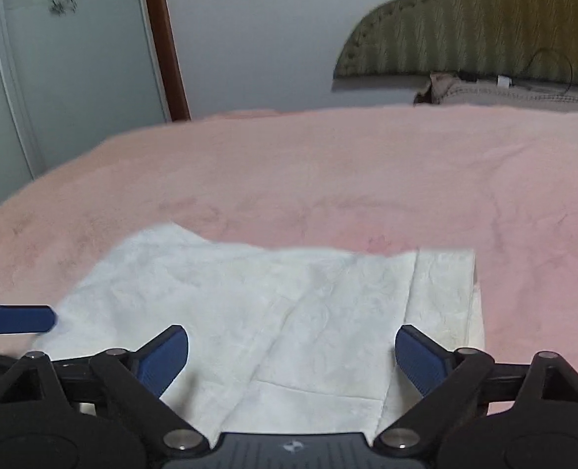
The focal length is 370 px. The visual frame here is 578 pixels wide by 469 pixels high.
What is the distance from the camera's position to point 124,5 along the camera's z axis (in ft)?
4.116

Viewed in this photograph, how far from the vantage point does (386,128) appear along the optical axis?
0.515 m

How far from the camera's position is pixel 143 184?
0.484 meters

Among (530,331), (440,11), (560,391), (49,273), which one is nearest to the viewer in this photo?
(560,391)

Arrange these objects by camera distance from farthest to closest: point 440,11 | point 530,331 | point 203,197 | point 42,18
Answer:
1. point 440,11
2. point 42,18
3. point 203,197
4. point 530,331

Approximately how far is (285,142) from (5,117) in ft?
3.070

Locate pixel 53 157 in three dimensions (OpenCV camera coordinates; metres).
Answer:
(-0.801, -0.267, 1.043)

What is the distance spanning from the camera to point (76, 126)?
1.133 m

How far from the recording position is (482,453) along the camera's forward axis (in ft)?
0.154

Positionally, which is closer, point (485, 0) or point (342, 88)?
point (485, 0)

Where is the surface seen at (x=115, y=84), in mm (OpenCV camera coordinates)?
(-709, -618, 1293)

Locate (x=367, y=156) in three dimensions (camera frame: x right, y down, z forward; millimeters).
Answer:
(95, -95, 434)

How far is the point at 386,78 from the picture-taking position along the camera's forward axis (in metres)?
1.312

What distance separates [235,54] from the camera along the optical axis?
4.822 ft

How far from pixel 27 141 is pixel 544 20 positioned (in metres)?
1.820

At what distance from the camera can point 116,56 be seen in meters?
1.274

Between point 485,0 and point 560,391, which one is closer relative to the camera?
point 560,391

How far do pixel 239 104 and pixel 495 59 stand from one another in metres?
1.105

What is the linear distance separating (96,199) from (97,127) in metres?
0.958

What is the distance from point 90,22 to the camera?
3.639 ft

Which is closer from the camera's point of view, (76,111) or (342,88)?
(76,111)

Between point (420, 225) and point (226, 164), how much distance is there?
284 millimetres

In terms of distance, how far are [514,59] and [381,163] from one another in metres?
1.120
